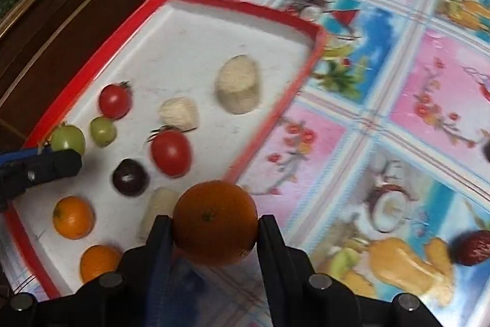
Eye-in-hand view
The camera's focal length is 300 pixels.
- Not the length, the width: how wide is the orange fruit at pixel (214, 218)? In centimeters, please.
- It measures about 3.4 cm.
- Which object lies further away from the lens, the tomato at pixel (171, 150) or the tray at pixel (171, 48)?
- The tray is further away.
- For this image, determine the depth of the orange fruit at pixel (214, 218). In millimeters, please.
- Approximately 117 mm.
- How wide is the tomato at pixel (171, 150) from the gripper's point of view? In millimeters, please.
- About 30 mm.
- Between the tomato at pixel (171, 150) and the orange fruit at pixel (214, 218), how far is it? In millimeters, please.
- Roughly 98 mm.
